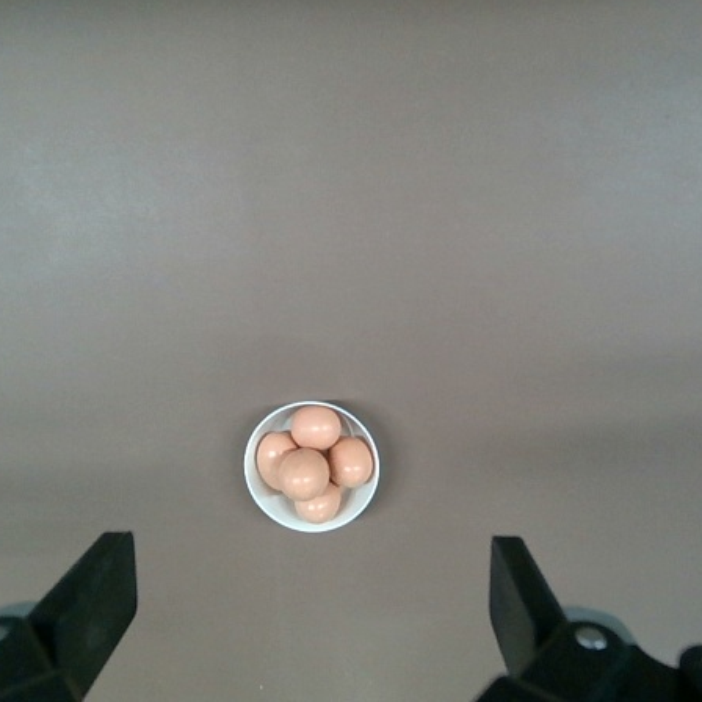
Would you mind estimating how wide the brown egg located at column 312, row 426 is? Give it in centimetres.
4.2
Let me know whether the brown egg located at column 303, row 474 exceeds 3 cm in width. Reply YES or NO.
YES
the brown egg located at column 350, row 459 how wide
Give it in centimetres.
3.7
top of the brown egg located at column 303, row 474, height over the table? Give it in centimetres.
6.5
